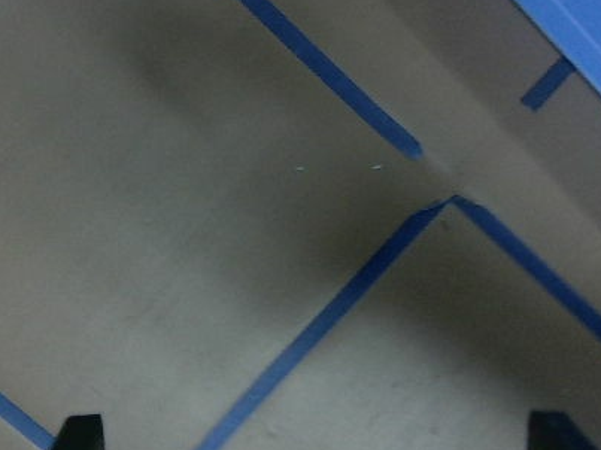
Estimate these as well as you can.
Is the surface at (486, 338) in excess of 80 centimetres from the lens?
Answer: no
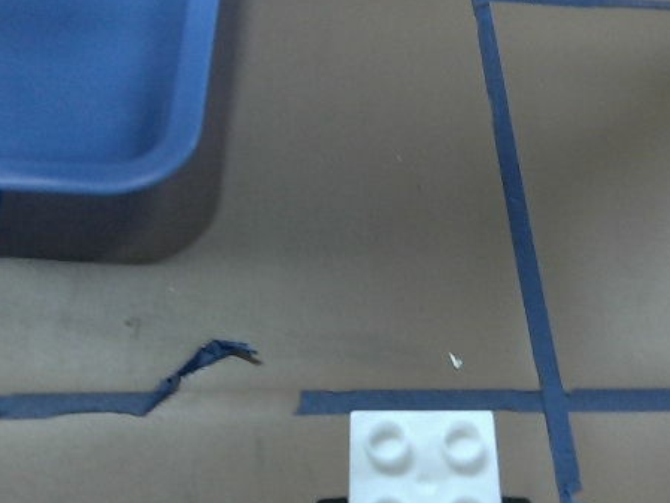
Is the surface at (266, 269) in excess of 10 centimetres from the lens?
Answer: yes
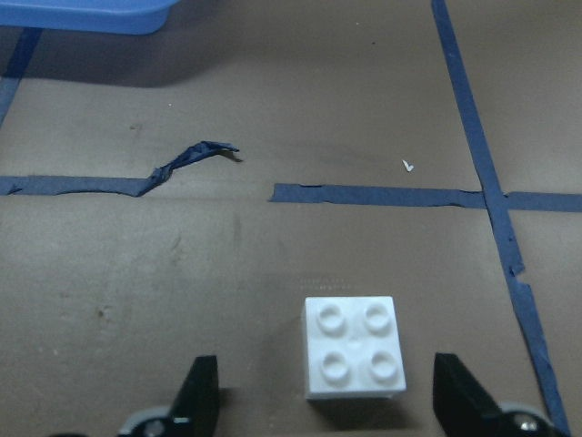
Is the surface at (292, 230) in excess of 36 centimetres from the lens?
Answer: no
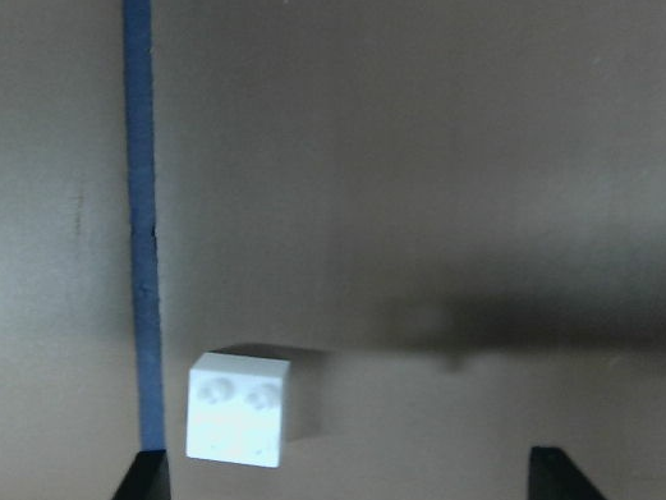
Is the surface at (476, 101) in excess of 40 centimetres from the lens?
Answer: no
